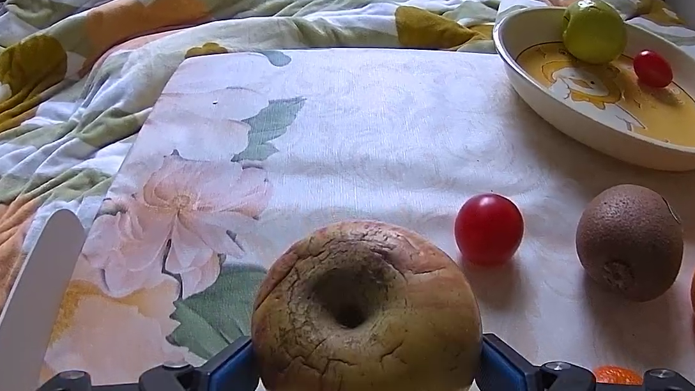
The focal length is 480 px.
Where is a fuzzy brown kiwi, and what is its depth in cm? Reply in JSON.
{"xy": [628, 242], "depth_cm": 17.3}
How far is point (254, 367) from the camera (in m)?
0.13
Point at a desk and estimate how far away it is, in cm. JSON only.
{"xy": [368, 122], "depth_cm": 27.7}
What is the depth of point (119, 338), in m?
0.18
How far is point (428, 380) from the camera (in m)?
0.12
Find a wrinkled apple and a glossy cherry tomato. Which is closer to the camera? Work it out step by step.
Wrinkled apple: at (362, 301), depth: about 12.4 cm
Glossy cherry tomato: at (488, 229), depth: about 19.4 cm
Depths: 12.4 < 19.4
Closer to the camera: wrinkled apple
